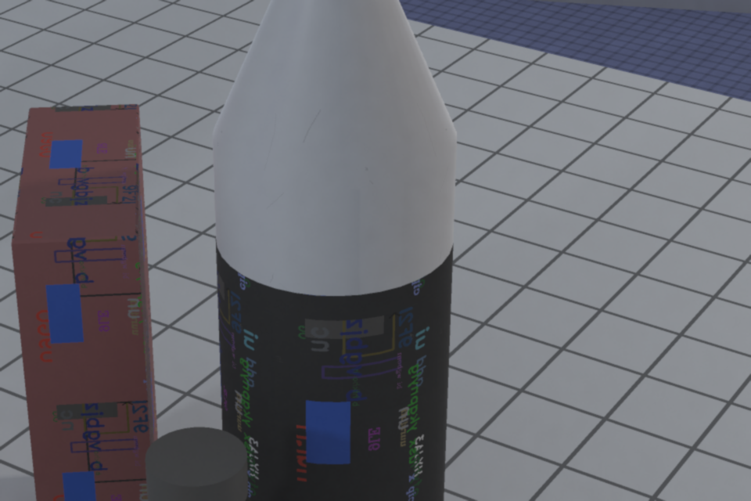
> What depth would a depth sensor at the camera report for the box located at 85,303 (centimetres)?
Approximately 57.2 cm.
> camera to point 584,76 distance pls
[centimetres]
Around 107.0 cm.
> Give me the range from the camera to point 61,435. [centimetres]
59.5 cm, roughly.
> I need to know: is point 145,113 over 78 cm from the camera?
yes
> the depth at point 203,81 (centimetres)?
105.7 cm, roughly.
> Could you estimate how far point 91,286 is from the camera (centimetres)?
The camera is 56.9 cm from point 91,286.
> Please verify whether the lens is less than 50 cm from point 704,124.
no
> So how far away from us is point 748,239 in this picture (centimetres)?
Approximately 89.8 cm.
